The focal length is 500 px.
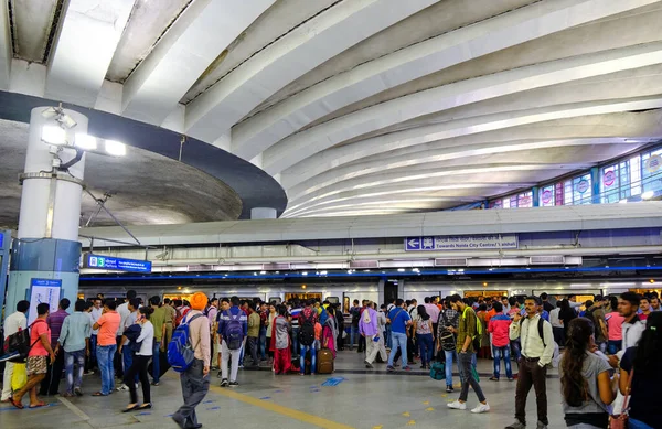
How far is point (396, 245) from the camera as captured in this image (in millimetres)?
16531

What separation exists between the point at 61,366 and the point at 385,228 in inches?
402

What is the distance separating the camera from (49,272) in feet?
31.5

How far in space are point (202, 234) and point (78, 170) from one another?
7652mm

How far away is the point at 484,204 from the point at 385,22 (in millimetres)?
28991

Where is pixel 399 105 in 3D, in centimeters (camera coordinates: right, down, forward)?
(183, -291, 1322)

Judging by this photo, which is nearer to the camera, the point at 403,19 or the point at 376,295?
the point at 403,19

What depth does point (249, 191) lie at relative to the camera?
1819cm

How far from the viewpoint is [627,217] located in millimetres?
14617

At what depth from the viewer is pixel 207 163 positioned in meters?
14.5

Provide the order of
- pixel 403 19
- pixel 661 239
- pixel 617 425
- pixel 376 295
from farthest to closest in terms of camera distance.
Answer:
pixel 376 295
pixel 661 239
pixel 403 19
pixel 617 425

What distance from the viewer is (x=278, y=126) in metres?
12.5

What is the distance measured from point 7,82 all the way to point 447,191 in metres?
25.8

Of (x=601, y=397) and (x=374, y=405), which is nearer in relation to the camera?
(x=601, y=397)

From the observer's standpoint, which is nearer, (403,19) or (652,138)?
(403,19)

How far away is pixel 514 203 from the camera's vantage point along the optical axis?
3366cm

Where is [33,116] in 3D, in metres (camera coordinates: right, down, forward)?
(-6.16, -2.03, 10.30)

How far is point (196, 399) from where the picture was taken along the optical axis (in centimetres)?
615

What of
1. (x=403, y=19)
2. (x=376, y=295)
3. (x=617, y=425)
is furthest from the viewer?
(x=376, y=295)

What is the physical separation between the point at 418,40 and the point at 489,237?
24.6 ft

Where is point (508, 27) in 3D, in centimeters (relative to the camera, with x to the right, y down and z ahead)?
(344, -364, 965)

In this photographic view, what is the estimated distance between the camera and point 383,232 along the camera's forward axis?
53.6 ft

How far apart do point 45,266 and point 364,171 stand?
13.2m
